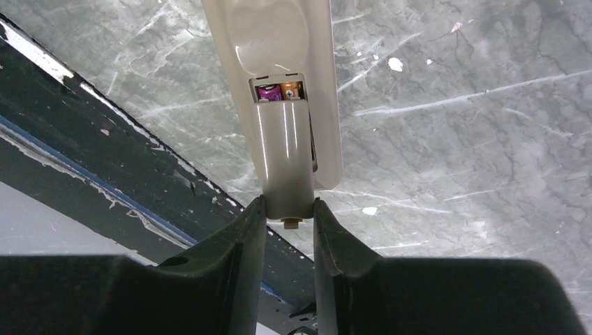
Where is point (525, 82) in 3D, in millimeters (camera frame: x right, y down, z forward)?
(109, -41, 146)

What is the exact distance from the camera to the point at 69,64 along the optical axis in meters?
0.152

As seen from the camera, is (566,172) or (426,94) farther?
(566,172)

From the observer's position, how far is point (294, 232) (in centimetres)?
23.6

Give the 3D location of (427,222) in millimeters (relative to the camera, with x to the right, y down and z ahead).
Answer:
(92, 41, 219)

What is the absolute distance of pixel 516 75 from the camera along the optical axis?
0.144m

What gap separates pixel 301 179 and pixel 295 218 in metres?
0.020

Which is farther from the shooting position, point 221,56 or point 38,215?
point 38,215

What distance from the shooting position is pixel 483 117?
0.161 metres

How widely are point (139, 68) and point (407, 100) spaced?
137 millimetres

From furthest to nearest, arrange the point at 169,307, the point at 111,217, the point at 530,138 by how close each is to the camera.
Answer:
the point at 111,217, the point at 530,138, the point at 169,307

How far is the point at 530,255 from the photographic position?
242 millimetres

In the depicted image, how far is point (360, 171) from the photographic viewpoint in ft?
0.623

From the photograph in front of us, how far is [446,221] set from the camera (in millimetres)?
218

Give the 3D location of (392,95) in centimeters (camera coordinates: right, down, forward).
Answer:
(4.7, -3.6, 15.5)

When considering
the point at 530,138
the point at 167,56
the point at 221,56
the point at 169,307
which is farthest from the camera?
the point at 530,138

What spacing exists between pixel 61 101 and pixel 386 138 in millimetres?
182

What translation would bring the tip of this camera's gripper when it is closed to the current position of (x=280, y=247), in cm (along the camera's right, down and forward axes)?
(-1.2, 4.8, 10.0)

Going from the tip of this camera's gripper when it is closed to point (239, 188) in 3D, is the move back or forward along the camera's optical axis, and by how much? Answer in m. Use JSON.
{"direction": "forward", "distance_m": 0.057}

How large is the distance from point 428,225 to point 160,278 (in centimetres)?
21.5

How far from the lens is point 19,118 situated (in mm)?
175

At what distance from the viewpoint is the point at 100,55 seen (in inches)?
5.84

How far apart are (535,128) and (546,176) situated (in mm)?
43

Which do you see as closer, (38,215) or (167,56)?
(167,56)

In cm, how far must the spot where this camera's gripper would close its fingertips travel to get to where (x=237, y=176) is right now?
6.2

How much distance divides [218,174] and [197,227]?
0.063 metres

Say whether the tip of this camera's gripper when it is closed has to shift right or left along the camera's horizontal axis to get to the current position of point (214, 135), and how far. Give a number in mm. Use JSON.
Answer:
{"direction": "left", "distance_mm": 45}
